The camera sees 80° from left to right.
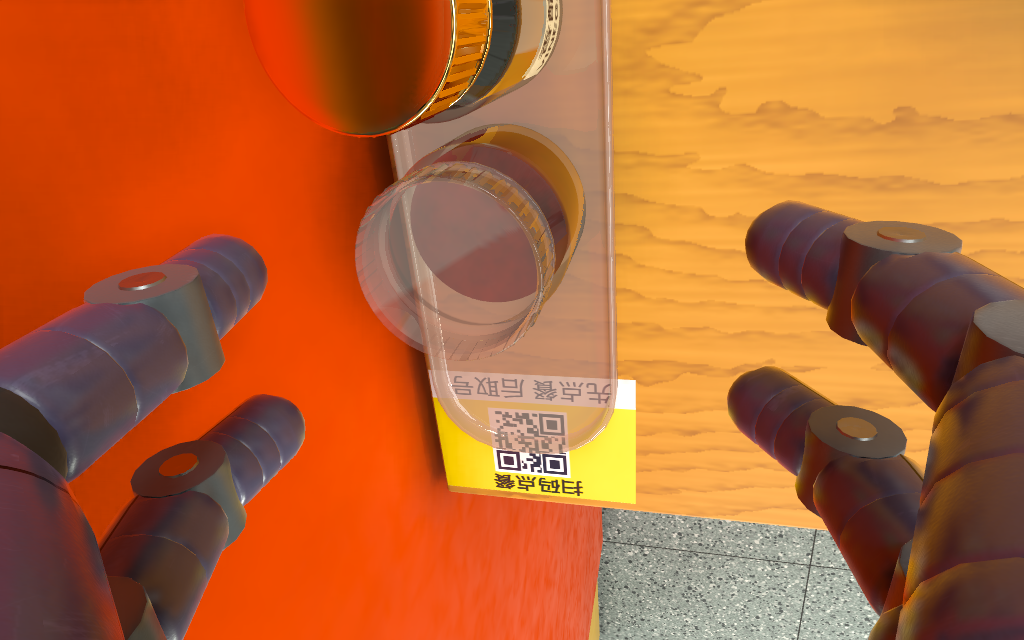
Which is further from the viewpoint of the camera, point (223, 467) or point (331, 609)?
point (331, 609)

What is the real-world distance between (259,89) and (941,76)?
0.783 ft

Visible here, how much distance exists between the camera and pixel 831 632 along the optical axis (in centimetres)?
132.8

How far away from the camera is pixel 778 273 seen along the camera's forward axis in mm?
134

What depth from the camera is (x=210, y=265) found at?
0.415ft

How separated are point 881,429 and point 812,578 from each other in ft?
4.482

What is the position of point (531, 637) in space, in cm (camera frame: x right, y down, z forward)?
(2.1, 34.0, 65.5)

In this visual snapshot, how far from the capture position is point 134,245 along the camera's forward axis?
160 millimetres

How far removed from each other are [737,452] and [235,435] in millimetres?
245

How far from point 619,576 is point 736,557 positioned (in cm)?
26.7

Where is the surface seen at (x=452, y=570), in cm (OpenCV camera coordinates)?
(-4.0, 16.6, 40.6)

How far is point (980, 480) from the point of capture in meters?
0.058

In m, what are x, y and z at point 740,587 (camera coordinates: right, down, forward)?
(0.498, 0.583, 1.333)

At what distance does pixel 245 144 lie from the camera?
0.201 m

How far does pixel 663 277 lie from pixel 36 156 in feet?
0.735

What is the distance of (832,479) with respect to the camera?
0.413 feet

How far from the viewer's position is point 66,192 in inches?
5.59

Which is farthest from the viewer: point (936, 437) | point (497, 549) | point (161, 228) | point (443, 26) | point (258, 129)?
point (497, 549)

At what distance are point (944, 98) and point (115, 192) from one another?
0.882 feet

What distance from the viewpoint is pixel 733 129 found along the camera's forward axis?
0.242m

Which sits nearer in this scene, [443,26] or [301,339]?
[443,26]

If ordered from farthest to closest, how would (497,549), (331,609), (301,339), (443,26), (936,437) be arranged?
(497,549)
(331,609)
(301,339)
(443,26)
(936,437)

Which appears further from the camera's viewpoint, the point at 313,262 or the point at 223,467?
the point at 313,262
